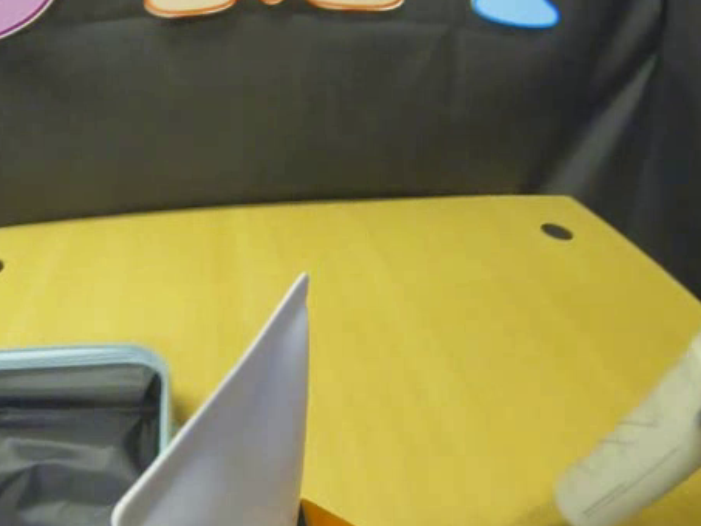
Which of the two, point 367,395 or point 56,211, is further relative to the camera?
point 56,211

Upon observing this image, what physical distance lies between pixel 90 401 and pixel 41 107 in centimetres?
46.7

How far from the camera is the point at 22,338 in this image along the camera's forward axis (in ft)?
1.42

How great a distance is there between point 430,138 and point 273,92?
0.859ft

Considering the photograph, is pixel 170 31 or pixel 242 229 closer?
pixel 170 31

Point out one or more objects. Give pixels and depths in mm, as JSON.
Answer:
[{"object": "tube", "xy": [228, 481], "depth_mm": 80}]

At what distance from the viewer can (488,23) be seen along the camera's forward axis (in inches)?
26.14

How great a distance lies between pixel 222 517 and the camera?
80 millimetres

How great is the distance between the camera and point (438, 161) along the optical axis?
2.581 ft

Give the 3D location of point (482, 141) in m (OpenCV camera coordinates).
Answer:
(0.225, -0.228, 0.787)

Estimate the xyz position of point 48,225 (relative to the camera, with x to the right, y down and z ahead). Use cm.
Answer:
(-44.9, -7.5, 64.5)

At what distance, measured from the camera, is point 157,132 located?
0.62m

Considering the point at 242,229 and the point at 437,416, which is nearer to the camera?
the point at 437,416

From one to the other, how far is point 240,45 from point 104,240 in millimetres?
355

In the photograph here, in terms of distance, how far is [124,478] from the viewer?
0.30 metres

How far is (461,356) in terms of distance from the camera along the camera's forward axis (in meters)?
0.47

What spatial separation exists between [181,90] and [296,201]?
0.26 meters

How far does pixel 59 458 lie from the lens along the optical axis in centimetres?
29.7
